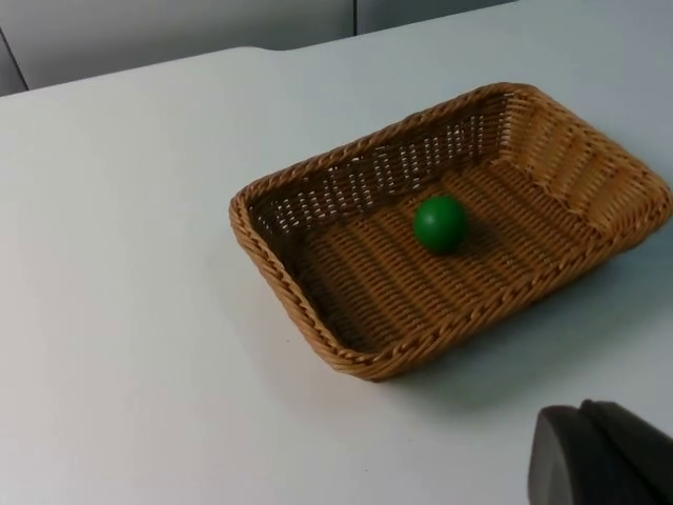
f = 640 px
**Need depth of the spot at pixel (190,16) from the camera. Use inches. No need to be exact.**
29

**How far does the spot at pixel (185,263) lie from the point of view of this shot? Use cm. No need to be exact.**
54

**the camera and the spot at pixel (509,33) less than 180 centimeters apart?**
yes

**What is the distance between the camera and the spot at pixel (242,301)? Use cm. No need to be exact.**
51

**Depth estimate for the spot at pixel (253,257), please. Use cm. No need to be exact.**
47

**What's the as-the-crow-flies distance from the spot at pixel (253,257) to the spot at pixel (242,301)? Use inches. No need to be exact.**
2

